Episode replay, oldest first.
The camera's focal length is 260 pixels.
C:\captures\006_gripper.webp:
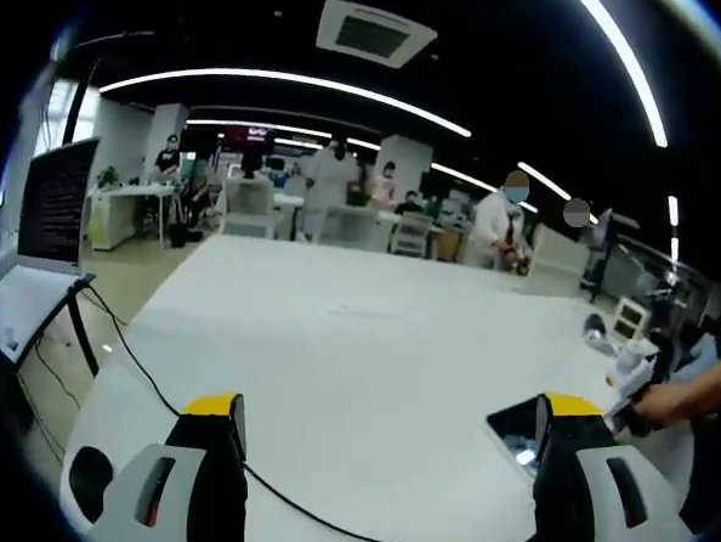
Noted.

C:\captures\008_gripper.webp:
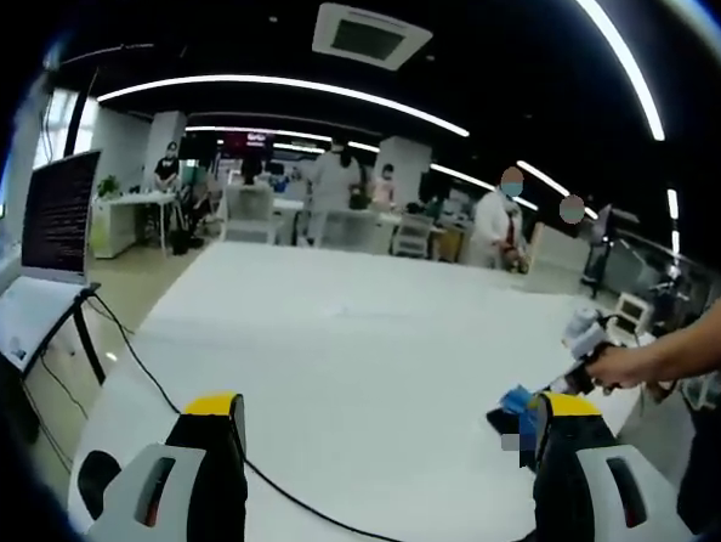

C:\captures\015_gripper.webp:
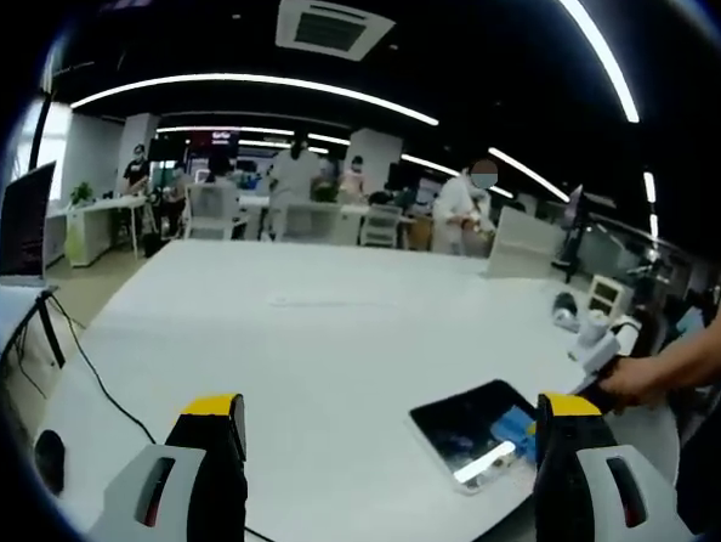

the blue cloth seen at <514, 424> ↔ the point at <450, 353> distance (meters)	0.23
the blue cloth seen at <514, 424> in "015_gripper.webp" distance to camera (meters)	0.30
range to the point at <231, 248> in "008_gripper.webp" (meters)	1.01
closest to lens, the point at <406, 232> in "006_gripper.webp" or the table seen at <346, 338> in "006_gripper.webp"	table seen at <346, 338> in "006_gripper.webp"
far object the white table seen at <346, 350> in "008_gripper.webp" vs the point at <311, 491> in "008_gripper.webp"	white table seen at <346, 350> in "008_gripper.webp"
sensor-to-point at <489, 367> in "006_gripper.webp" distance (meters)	0.49
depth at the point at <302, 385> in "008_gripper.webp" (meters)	0.38
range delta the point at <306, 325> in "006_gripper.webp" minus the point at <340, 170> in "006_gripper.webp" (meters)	-1.83
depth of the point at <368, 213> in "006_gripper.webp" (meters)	1.89
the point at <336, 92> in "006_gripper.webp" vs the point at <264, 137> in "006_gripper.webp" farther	point at <336, 92> in "006_gripper.webp"
